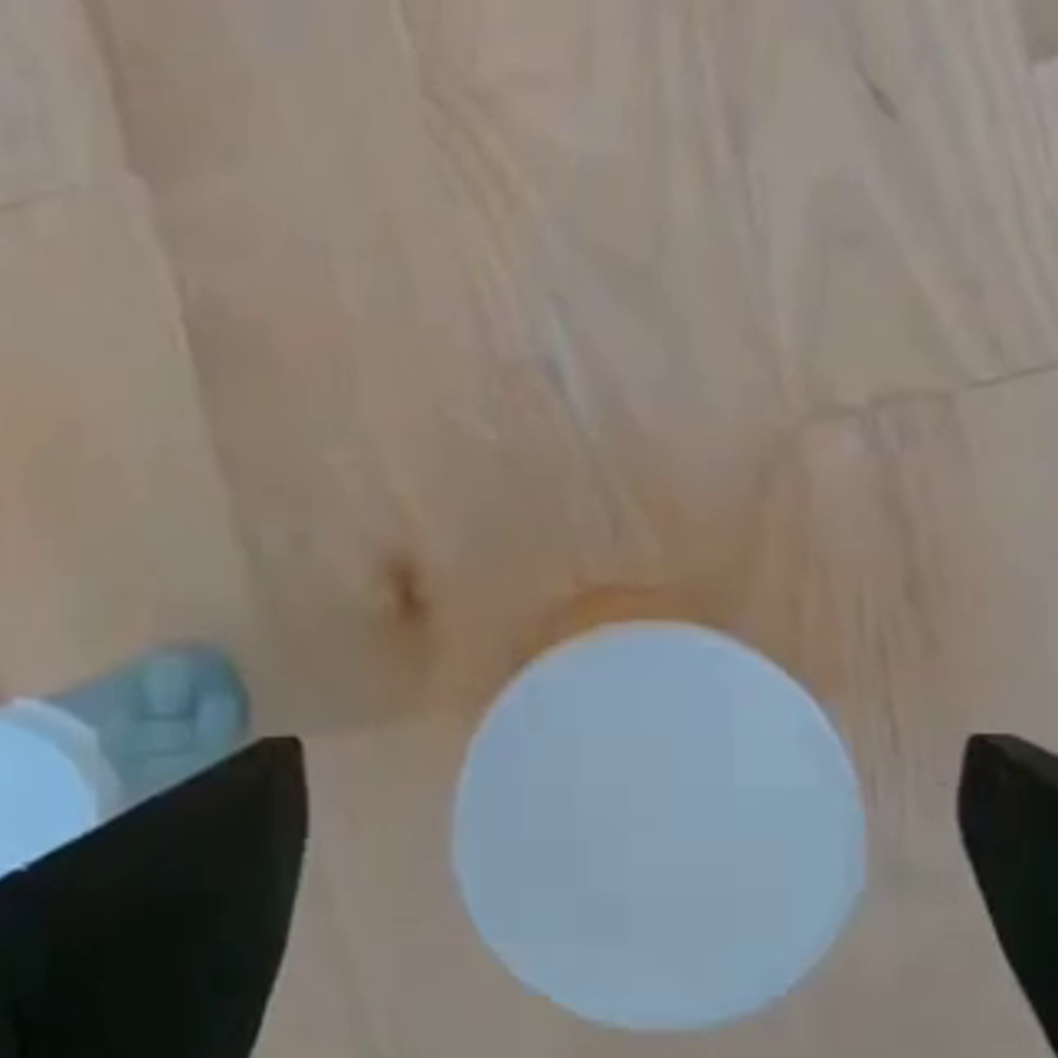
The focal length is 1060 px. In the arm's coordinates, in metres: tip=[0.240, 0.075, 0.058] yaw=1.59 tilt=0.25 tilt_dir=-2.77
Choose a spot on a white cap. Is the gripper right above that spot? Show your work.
White cap: at (663, 817)
Spot straight below the gripper: (629, 769)
Error right in the picture ≈ 0.004 m
Error up in the picture ≈ -0.005 m
Picture right, in the arm's axes = (cos(yaw), sin(yaw)) = (cos(1.59), sin(1.59)) = (-0.019, 1.000)
Picture up, in the arm's axes = (-sin(yaw), cos(yaw)) = (-1.000, -0.019)
Move = error right × picture right + error up × picture up = 0.004 × (-0.019, 1.000) + (-0.005) × (-1.000, -0.019) = (0.005, 0.004) m
Goal = tip + move = (0.240, 0.075) + (0.005, 0.004) = (0.245, 0.079) m
Distance to move = √(0.005² + 0.004²) = 0.006 m
Lined up (within 0.02 m)? 0.006 < 0.02, so yes
